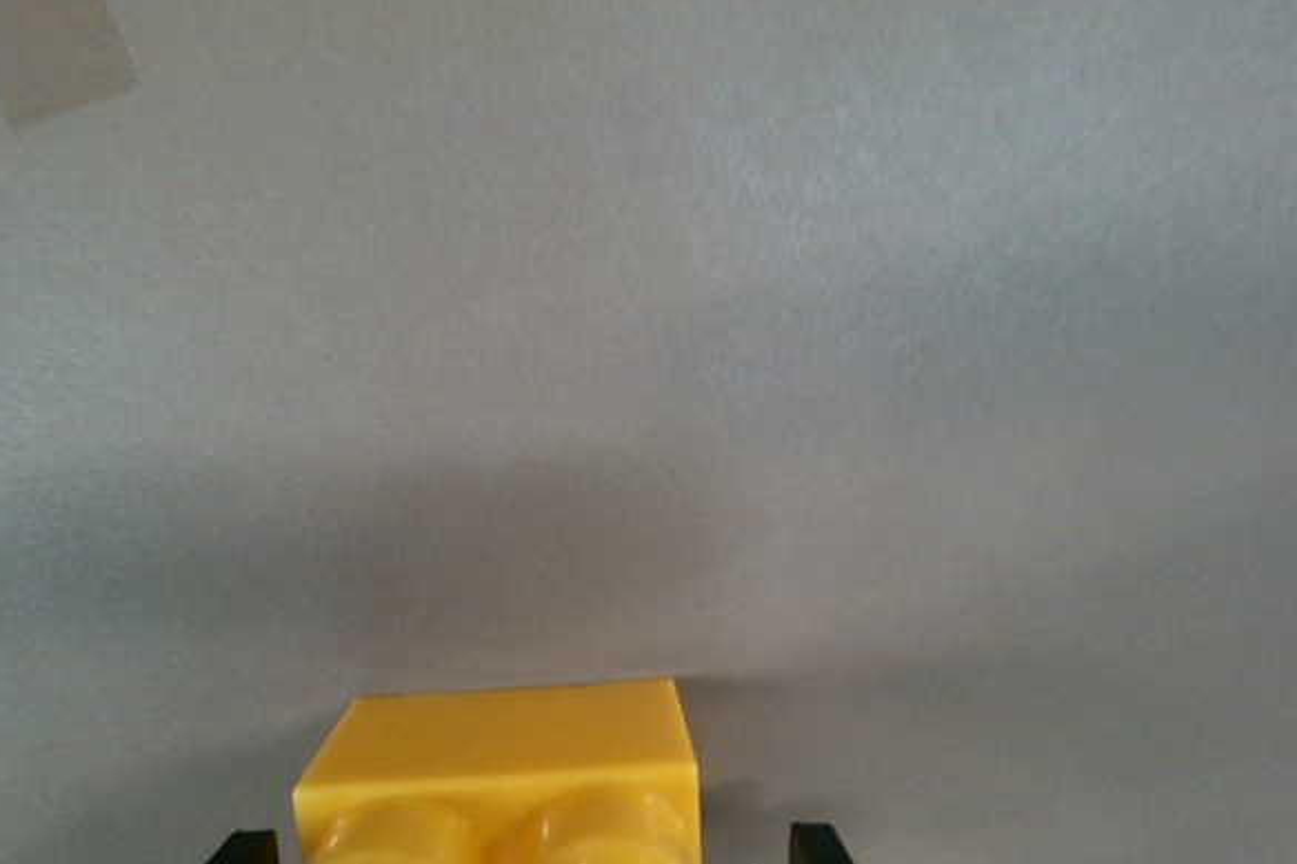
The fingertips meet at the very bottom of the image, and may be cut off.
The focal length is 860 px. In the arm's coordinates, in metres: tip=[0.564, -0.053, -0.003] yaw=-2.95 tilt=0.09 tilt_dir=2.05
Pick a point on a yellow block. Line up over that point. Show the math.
Yellow block: at (507, 858)
Going straight down, the gripper lands at: (539, 843)
Gap right in the picture ≈ -0.003 m
Gap up in the picture ≈ 0.016 m
Picture right, in the arm's axes = (cos(yaw), sin(yaw)) = (cos(-2.95), sin(-2.95)) = (-0.982, -0.190)
Picture up, in the arm's axes = (-sin(yaw), cos(yaw)) = (0.190, -0.982)
Move = gap right * picture right + gap up * picture up = -0.003 * (-0.982, -0.190) + 0.016 * (0.190, -0.982) = (0.006, -0.015) m
New position = tip + move = (0.564, -0.053) + (0.006, -0.015) = (0.570, -0.068) m
Length of the move = sqrt(0.006^2 + (-0.015)^2) = 0.016 m
Lined up to begin with (within 0.02 m)? 0.016 < 0.02, so yes
